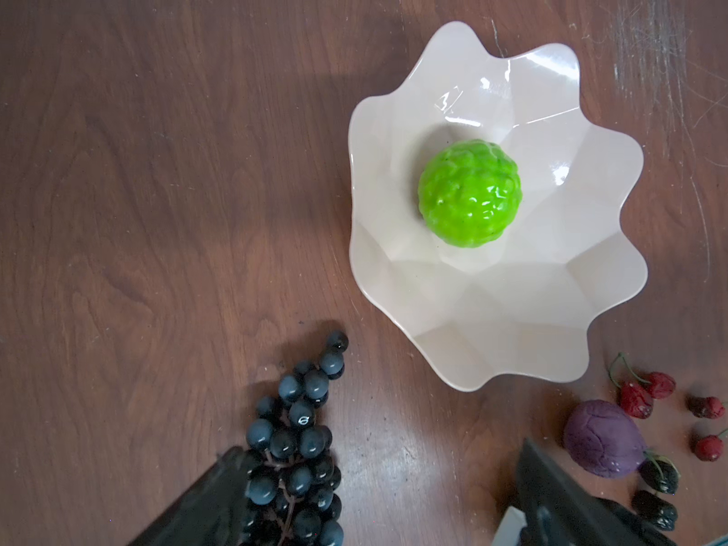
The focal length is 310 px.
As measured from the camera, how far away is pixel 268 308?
25.4 centimetres

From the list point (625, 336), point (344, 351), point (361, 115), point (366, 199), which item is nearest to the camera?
point (361, 115)

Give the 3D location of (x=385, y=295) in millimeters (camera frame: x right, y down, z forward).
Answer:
(16, 15, 212)

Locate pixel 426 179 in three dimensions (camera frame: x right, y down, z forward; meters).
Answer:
(0.051, -0.069, 0.244)

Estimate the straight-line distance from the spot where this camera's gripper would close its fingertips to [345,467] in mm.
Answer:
190

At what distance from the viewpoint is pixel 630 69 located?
1.094 ft

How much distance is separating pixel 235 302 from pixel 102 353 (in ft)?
0.310

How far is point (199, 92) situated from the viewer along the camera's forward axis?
0.258 meters

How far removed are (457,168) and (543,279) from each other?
12.7 cm

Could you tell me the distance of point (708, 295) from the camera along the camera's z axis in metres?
0.331

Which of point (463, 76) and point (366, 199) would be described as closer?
point (366, 199)

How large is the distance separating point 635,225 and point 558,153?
13.2 centimetres

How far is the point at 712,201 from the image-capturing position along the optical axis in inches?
13.41

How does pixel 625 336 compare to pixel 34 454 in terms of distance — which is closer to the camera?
pixel 34 454

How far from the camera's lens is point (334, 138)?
0.272 meters

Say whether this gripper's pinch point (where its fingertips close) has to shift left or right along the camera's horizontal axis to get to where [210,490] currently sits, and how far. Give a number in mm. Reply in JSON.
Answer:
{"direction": "left", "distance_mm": 43}

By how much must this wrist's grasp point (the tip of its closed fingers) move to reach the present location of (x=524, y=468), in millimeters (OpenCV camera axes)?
(41, -1, -8)

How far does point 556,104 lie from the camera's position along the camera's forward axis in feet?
0.891

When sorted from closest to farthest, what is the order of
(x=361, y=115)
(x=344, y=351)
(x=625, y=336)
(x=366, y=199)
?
(x=361, y=115), (x=366, y=199), (x=344, y=351), (x=625, y=336)

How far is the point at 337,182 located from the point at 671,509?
0.430m

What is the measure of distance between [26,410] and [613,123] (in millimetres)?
570

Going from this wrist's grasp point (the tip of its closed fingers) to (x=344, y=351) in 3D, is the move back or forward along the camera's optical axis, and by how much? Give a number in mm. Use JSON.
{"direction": "forward", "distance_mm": 156}

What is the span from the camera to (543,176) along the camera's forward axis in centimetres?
28.8

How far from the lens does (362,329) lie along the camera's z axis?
0.868ft

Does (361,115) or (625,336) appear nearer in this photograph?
(361,115)

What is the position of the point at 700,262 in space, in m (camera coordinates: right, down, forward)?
(0.395, -0.012, 0.332)

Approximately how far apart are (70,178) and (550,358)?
14.82 inches
